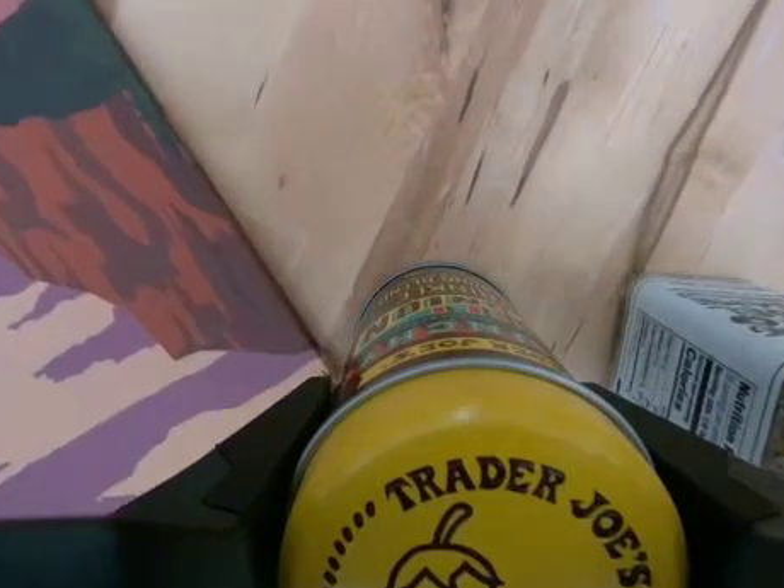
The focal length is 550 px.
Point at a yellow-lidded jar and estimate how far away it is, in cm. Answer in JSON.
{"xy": [478, 510], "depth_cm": 6.2}
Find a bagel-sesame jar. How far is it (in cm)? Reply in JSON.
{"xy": [757, 384], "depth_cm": 10.1}
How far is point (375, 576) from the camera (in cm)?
6.4
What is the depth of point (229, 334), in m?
0.163
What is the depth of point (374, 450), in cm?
6.3
